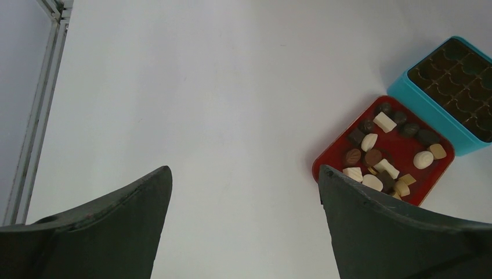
Hand placement for shoving the chocolate at pixel (353, 155) away from the gripper: right or left side of it, from the camera's view? left
Which word, right or left, makes 'the chocolate at pixel (353, 155) is not to the ___ of the gripper' false from the camera's view? right
